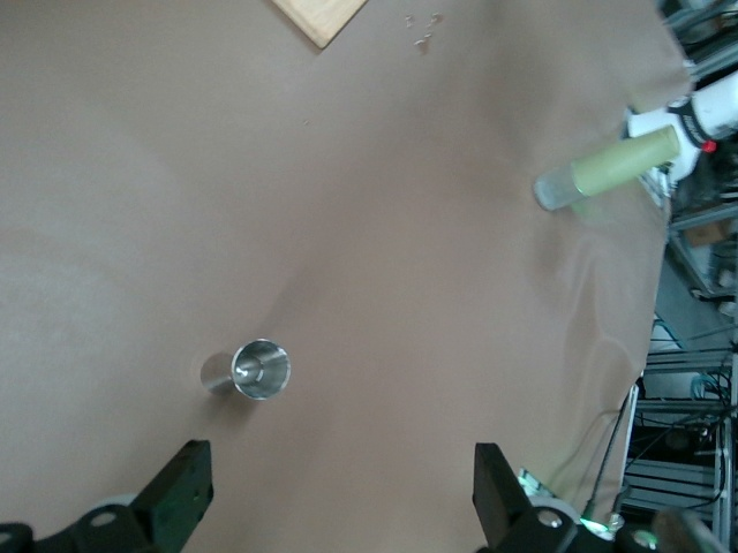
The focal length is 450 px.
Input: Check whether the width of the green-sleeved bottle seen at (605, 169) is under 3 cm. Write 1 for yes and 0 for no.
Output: 0
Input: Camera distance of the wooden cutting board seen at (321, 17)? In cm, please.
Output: 59.5 cm
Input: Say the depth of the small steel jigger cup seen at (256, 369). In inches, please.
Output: 14.9 in
